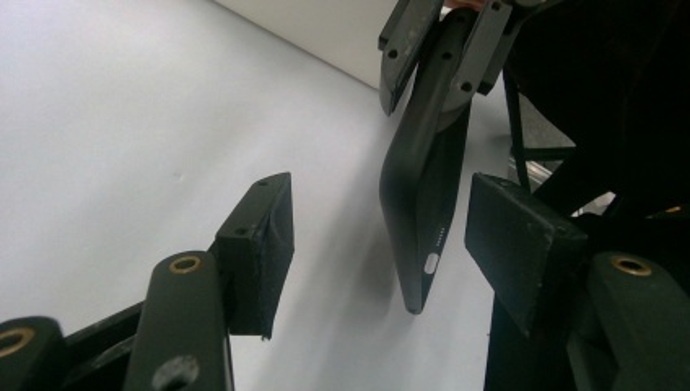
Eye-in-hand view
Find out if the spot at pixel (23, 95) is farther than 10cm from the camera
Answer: Yes
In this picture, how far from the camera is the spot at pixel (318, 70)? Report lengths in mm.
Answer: ~322mm
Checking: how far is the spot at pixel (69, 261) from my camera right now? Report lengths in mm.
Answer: ~191mm
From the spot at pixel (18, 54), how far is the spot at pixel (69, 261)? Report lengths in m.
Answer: ~0.151m
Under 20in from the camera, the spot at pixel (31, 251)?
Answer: Yes
